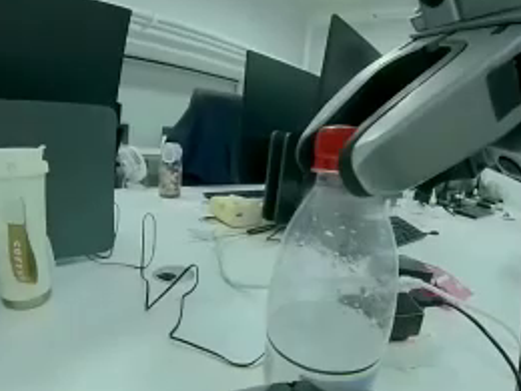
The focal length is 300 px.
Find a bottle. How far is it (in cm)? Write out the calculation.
Position in the image: (333, 283)
Edge pixels: (279, 250), (397, 255)
Span in the image = sqrt((397 - 279)**2 + (255 - 250)**2) = 118 px
Actual span ~ 5.2 cm
Distance from the camera = focal length * actual span / span in the image = 300 * 5.2 / 118 = 13.2 cm
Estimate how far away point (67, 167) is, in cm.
38.6
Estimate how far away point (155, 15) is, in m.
2.357
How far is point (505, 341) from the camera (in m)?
0.385
